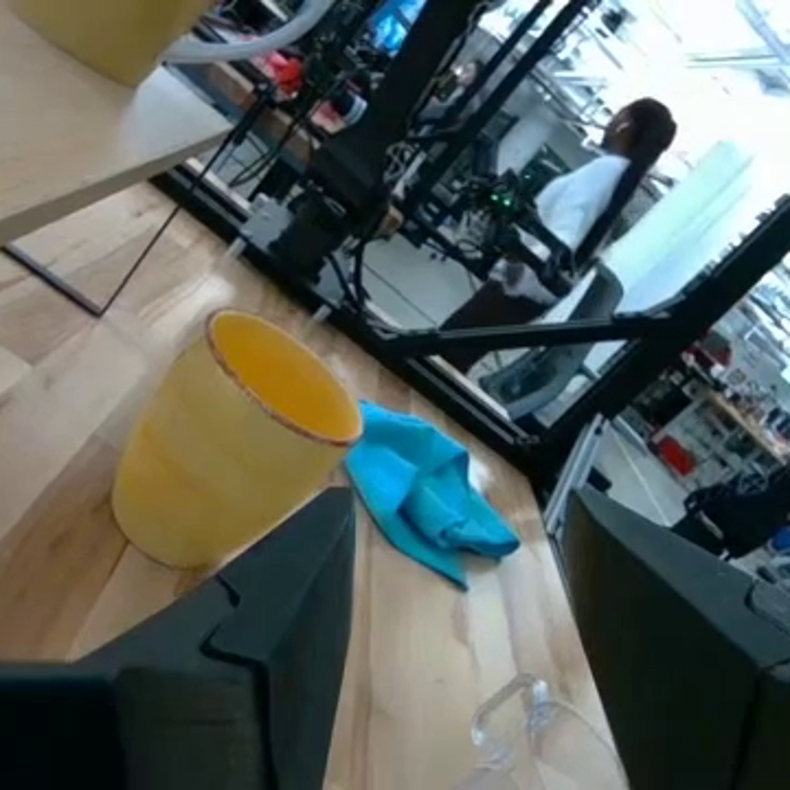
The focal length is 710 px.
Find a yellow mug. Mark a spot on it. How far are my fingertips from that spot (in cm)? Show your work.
Where the fingertips would meet: at (472, 524), depth ~ 11.0 cm
Yellow mug: at (249, 431), depth ~ 29.5 cm
Forward = object depth - fingertip depth = 29.5 - 11.0 = 18.5 cm
Right of the fingertips ~ -7.6 cm
Down from the fingertips ~ -0.6 cm
Straight-line distance = sqrt(forward**2 + right**2 + down**2) = sqrt(18.5**2 + (-7.6)**2 + (-0.6)**2) = 20.0 cm
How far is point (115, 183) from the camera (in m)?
0.241
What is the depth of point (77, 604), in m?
0.287
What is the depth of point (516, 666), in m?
0.488
